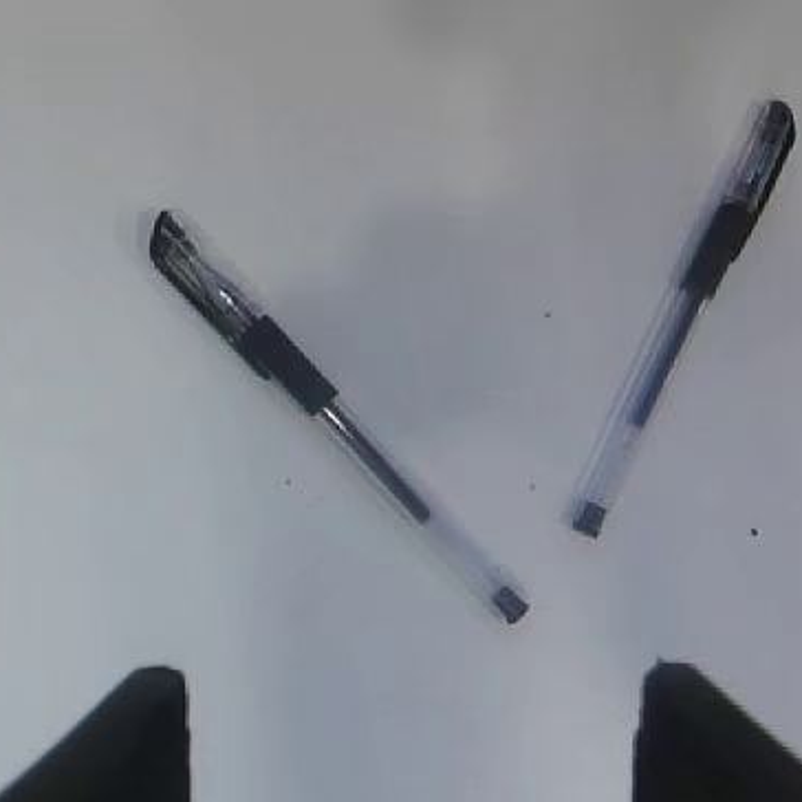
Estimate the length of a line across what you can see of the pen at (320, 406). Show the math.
Physical size: about 15.0 cm
Edge pixels: (155, 229), (518, 620)
Apparent size = sqrt((518 - 155)^2 + (620 - 229)^2) = 534 px
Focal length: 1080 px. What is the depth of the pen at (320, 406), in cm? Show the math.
Distance from the camera = focal length * physical size / apparent size = 1080 * 15.0 / 534 = 30.3 cm
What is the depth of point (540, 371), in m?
0.324
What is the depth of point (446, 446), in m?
0.316
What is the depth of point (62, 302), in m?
0.295
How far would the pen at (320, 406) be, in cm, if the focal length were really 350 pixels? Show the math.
Distance from the camera = focal length * physical size / apparent size = 350 * 15.0 / 534 = 9.8 cm
